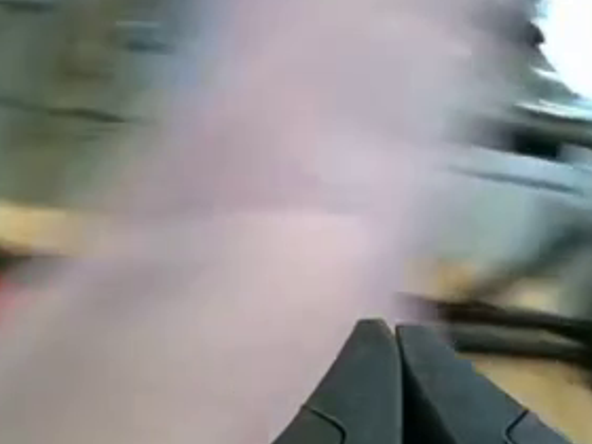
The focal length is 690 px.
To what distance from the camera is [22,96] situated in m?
2.92

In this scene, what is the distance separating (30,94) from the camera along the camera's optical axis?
2.95 meters

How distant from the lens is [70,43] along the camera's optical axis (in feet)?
10.20

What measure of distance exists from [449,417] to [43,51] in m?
3.56

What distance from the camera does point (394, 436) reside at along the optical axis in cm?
6.7

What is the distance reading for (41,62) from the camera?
3.23 metres

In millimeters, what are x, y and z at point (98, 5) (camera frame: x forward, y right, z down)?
(3178, -886, -978)

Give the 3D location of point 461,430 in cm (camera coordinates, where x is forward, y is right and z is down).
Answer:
(6.9, 1.7, 2.1)

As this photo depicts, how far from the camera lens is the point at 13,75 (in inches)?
121.12

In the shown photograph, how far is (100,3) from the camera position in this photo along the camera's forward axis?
3.19m

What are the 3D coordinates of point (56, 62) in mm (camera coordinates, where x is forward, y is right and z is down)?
(3164, -1070, -715)

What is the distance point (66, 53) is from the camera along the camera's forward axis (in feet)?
10.21

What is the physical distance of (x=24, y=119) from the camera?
2.75m
